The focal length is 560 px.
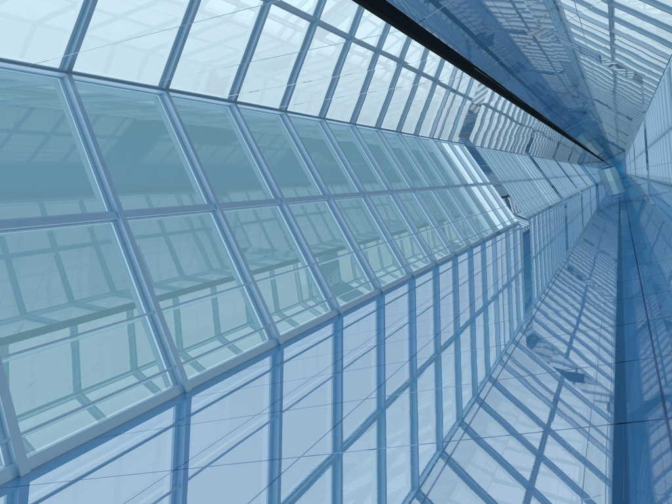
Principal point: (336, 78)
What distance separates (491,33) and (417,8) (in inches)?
102

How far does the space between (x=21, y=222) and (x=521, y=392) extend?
210 inches

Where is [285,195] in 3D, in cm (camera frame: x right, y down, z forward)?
(-363, 829, 3960)

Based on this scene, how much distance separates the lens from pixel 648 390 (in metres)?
2.93

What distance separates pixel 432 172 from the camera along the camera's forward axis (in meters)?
37.1

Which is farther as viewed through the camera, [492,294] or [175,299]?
[175,299]

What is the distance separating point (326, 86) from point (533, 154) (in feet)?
135

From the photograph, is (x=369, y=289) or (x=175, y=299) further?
(x=175, y=299)

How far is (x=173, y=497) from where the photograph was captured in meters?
3.22

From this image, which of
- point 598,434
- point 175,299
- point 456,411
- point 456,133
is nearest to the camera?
point 598,434

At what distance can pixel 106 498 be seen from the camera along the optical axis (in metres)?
3.51

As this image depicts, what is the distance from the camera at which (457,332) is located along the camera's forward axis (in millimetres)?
5675

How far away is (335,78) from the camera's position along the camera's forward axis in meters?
10.0

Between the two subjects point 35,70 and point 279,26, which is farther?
point 35,70

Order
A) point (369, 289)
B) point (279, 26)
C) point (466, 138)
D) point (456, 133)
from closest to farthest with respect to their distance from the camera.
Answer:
point (279, 26), point (456, 133), point (466, 138), point (369, 289)

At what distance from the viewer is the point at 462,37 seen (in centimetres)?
851

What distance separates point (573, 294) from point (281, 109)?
8.18 metres

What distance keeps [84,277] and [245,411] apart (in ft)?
173

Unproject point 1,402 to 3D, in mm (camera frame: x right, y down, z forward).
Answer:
(-2903, 2811, 4824)

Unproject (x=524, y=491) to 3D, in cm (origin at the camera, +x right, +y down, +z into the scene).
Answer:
(76, 167, 225)

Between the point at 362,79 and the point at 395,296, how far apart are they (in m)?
4.09

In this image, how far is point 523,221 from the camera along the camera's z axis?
23277mm

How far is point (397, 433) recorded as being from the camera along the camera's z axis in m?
3.28
